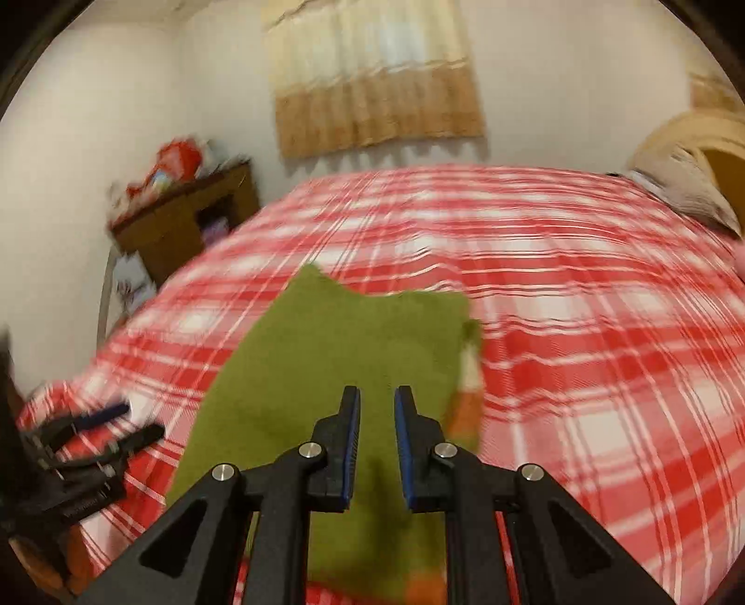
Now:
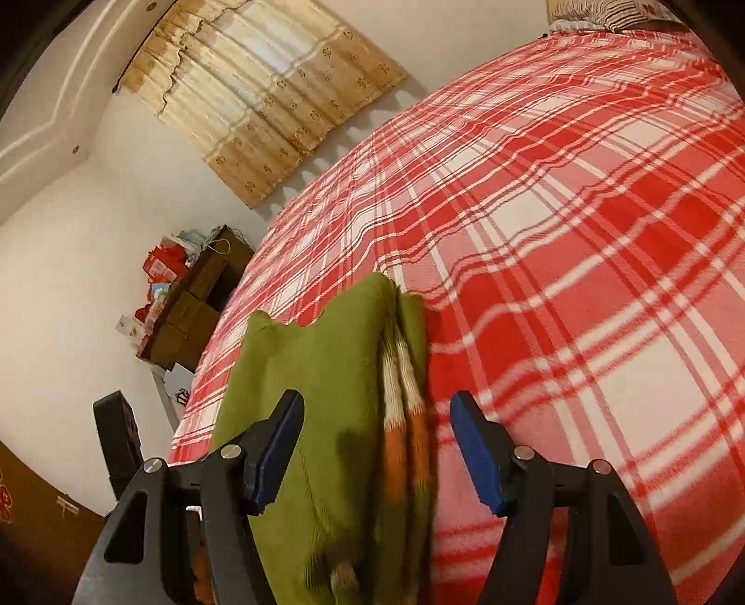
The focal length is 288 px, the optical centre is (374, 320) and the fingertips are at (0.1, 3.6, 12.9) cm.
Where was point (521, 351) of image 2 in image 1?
[539, 384]
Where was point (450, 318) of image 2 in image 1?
[494, 346]
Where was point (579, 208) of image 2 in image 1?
[590, 325]
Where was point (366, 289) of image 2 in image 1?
[461, 301]
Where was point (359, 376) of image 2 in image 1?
[441, 359]
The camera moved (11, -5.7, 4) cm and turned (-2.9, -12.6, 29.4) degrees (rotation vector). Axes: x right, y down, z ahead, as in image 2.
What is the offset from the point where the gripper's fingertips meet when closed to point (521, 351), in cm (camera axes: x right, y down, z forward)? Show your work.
Same point in image 1: (539, 384)
Lens distortion: too large to triangulate
Depth ≈ 13.4 cm
Right of the camera ≈ 7.6 cm
Down from the camera ≈ 1.6 cm
Offset = (right, down, depth) - fingertips = (7.6, 1.6, 13.4) - (0.1, 3.6, 12.9) = (7.5, -2.0, 0.5) cm
Between the fingers? no
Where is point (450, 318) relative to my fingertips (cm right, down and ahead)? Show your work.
Same point in image 1: (494, 346)
Lens distortion: too large to triangulate
Depth ≈ 18.6 cm
Right of the camera = (x - centre x) · depth / focal length = (450 - 374) · 18.6 / 288 = 4.9 cm
Down from the camera = (y - centre y) · depth / focal length = (318 - 320) · 18.6 / 288 = -0.1 cm
Offset = (right, down, depth) - fingertips = (4.9, -0.1, 18.6) - (0.1, 3.6, 12.9) = (4.8, -3.7, 5.7) cm
Between the fingers? no
